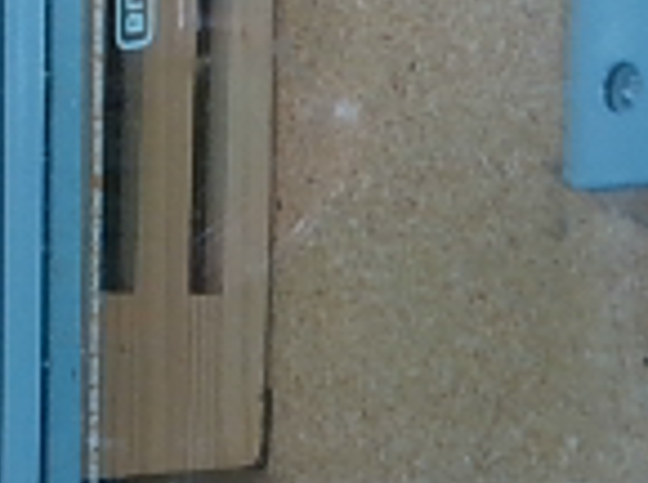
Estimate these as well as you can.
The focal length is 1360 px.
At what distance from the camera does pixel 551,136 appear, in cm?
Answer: I'd say 27.8 cm.
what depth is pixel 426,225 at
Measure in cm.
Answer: Approximately 30.6 cm.
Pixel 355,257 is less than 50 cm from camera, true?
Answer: yes
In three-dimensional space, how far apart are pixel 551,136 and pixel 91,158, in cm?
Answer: I'd say 9.7 cm.
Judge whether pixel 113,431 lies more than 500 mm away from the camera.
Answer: no
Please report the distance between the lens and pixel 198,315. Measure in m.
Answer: Looks like 0.336 m.
